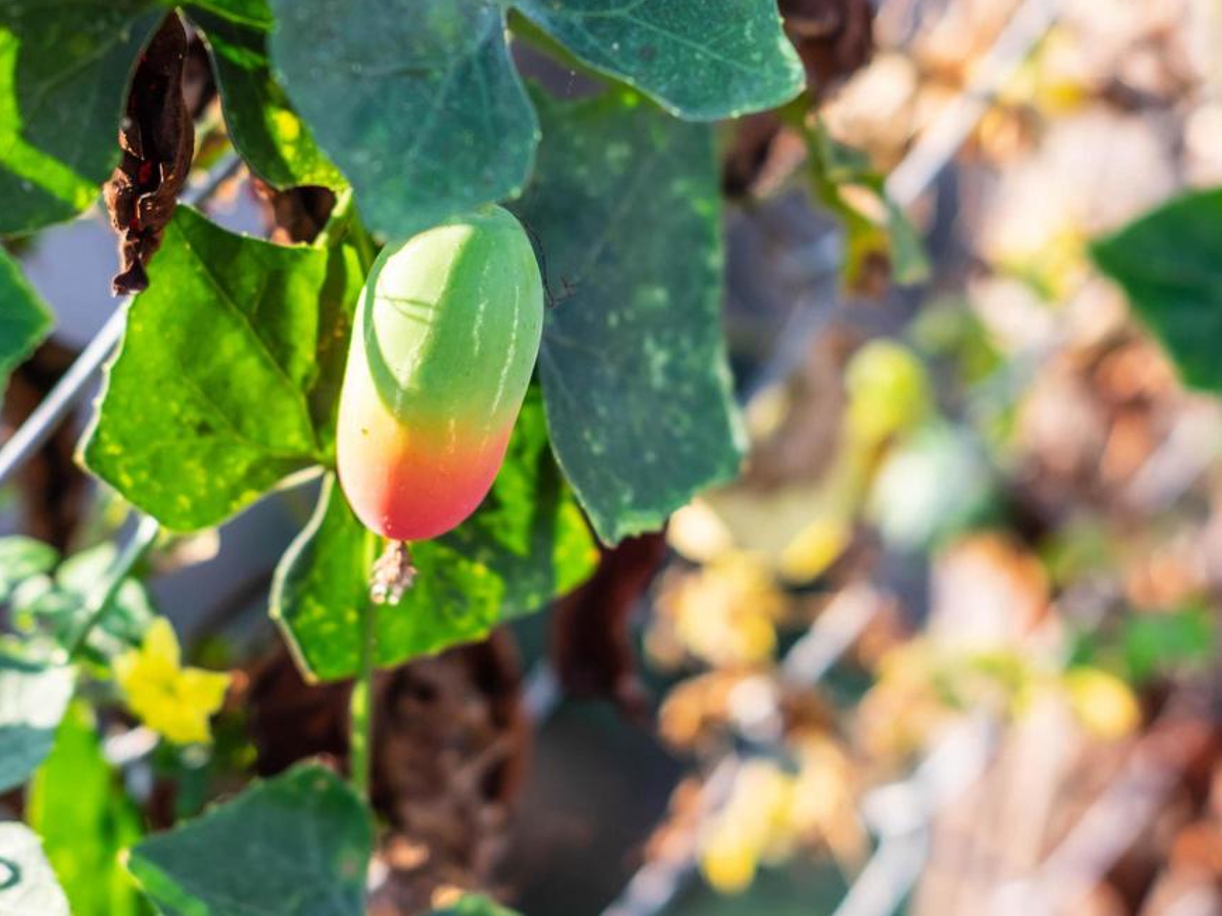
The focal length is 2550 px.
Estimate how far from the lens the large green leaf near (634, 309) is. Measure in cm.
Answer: 40.3 centimeters
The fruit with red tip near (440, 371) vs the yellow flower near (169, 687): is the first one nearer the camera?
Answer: yep
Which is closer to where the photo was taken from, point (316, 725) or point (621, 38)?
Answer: point (621, 38)
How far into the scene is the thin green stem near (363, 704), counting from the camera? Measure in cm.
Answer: 40.8 centimeters
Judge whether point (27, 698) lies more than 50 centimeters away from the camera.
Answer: nope
